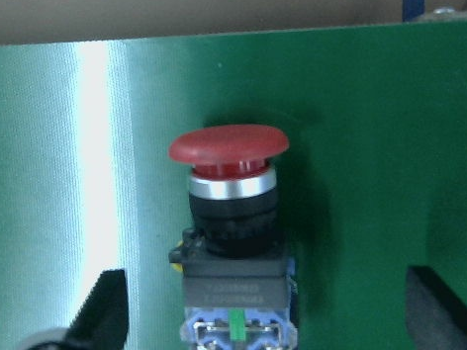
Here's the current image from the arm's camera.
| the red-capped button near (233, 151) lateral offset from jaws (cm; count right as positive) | -1.1 |
